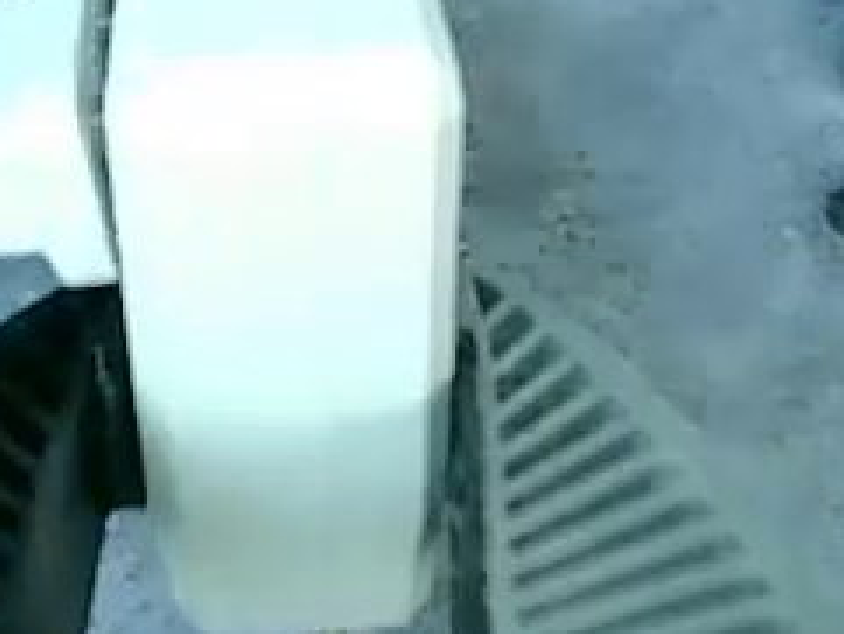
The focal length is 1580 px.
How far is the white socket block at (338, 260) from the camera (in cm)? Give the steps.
Real span ≈ 2.2 cm
Opposite edges: (120, 260), (457, 260)
Apparent span = 457 - 120 = 337 px
Distance = focal length · real span / apparent span = 1580 · 2.2 / 337 = 10.3 cm
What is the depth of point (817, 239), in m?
0.131
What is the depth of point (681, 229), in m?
0.130
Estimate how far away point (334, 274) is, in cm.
10.5
